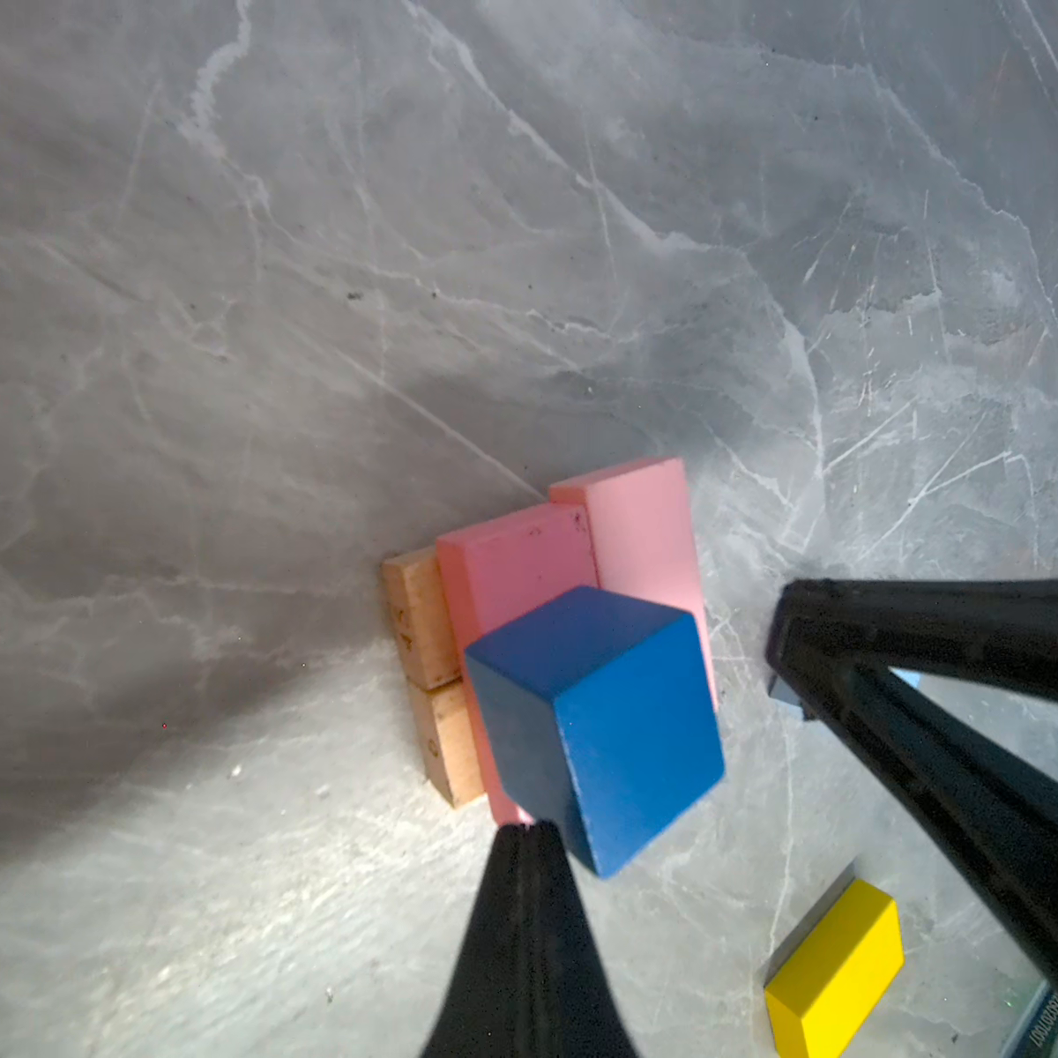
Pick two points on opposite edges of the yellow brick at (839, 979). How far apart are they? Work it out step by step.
Real size ≈ 3.6 cm
Edge pixels: (800, 947), (873, 1007)
Apparent size = √((873 − 800)² + (1007 − 947)²) = 94 px
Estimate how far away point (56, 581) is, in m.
0.101
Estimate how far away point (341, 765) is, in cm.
12.8
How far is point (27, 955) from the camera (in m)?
0.101
